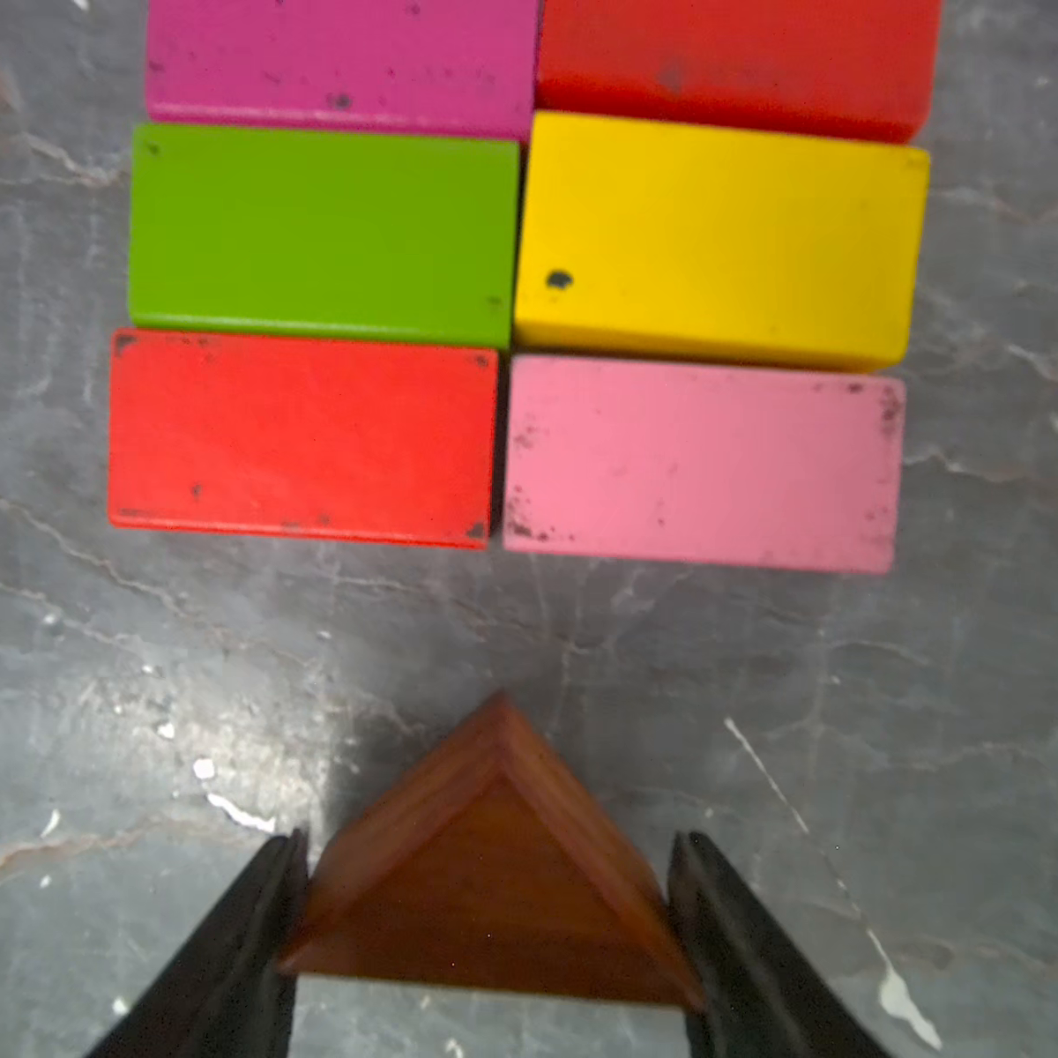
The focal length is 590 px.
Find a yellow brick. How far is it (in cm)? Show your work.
Location: (707, 244)
Endpoints: (522, 227), (916, 265)
Size in pixels = √((916 - 522)² + (265 - 227)²) = 396 px
Physical size ≈ 6.0 cm
Depth = focal length · physical size / size in pixels = 590 · 6.0 / 396 = 8.9 cm
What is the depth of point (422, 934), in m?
0.078
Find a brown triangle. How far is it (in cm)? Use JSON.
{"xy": [483, 883], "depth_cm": 7.7}
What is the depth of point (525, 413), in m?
0.091
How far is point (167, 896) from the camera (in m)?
0.109
